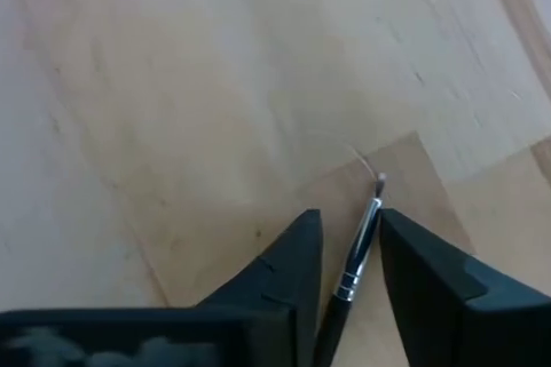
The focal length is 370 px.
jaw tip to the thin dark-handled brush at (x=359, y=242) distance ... 0.006 m
